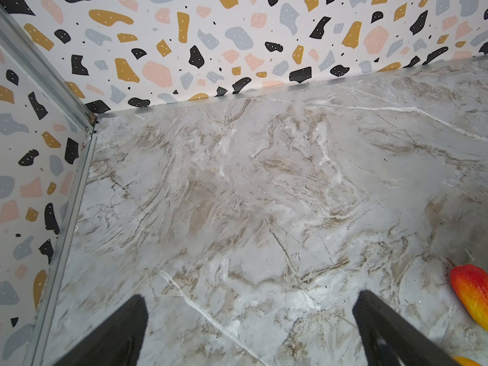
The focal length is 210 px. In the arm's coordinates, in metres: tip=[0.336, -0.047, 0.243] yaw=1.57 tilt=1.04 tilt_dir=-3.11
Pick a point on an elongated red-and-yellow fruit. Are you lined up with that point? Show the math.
Elongated red-and-yellow fruit: pixel (485, 301)
Going straight down, the gripper lands at: (258, 323)
Offset right in the image ≈ 0.279 m
Offset up in the image ≈ 0.019 m
Image right, in the arm's axes = (cos(yaw), sin(yaw)) = (cos(1.57), sin(1.57)) = (0.001, 1.000)
Image up, in the arm's axes = (-sin(yaw), cos(yaw)) = (-1.000, 0.001)
Move = offset right · image right + offset up · image up = 0.279 · (0.001, 1.000) + 0.019 · (-1.000, 0.001) = (-0.019, 0.279) m
Target = tip + move = (0.336, -0.047) + (-0.019, 0.279) = (0.317, 0.232) m
Distance to move = √((-0.019)² + 0.279²) = 0.280 m
Lined up (within 0.02 m)? 0.280 ≥ 0.02, so no
